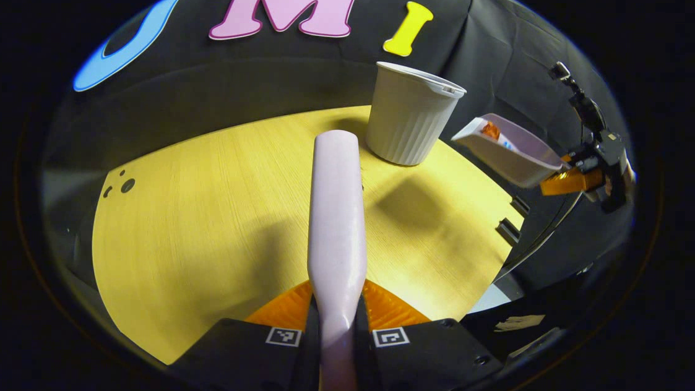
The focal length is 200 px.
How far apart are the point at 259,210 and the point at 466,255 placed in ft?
1.500

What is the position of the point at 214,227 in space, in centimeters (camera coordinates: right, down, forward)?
(-25.0, 7.1, 31.0)

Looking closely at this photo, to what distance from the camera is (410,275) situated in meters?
0.321

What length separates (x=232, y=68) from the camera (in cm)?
37.5

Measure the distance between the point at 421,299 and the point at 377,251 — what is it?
13.3 centimetres

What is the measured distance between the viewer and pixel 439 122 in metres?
0.411

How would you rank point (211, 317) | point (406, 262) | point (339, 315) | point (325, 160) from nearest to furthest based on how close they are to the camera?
point (339, 315), point (325, 160), point (211, 317), point (406, 262)

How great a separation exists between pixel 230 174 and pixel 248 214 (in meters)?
0.142

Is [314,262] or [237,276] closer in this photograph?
[314,262]

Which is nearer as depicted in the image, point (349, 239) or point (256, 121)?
point (349, 239)

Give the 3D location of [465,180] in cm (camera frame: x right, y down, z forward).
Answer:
(38.6, -5.1, 56.7)

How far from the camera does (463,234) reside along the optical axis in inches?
16.18

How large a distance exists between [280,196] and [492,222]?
57.2cm

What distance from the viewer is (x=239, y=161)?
441 millimetres

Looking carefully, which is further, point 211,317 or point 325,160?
point 211,317

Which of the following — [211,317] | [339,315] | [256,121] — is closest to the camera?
[339,315]

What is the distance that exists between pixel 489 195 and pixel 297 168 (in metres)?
0.606

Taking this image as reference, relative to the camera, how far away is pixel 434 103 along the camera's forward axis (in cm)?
36.1

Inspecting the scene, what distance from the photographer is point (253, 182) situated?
405mm

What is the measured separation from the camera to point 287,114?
635 mm

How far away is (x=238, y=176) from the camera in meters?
0.409

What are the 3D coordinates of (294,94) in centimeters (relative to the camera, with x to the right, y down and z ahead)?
(-17.9, -39.3, 57.8)

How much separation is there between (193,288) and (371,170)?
49.7 cm
